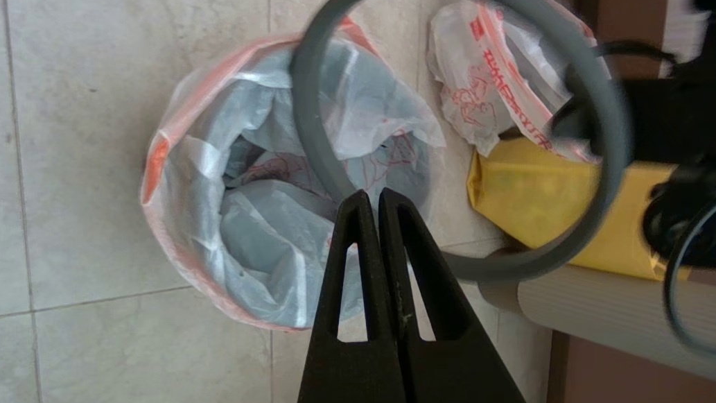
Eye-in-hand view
The point at (450, 53) and the point at (358, 97): distance? In m, please.
Answer:
0.452 m.
Quick one: the point at (358, 97) or the point at (546, 332), which is farther out from the camera?
Answer:
The point at (546, 332).
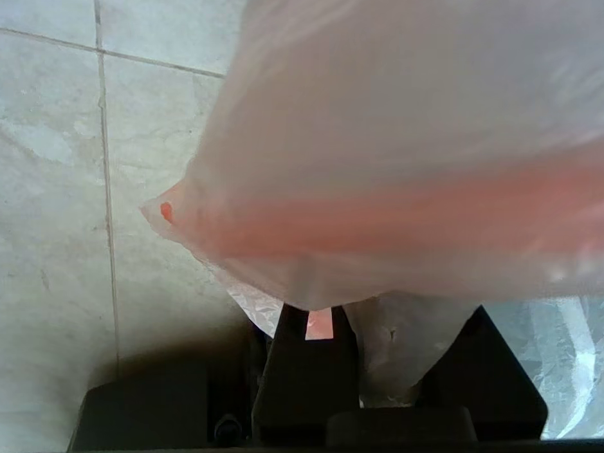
The point at (97, 73) and the point at (128, 63): distance? In m, please.
Answer:
0.025 m.
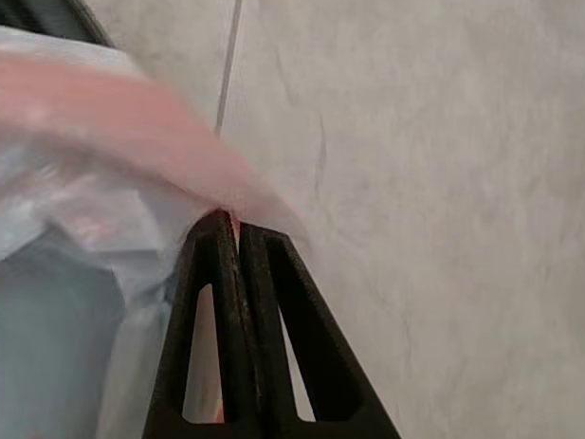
The point at (527, 146) and the point at (373, 66): distance? In m, please.
Answer:
0.109 m.
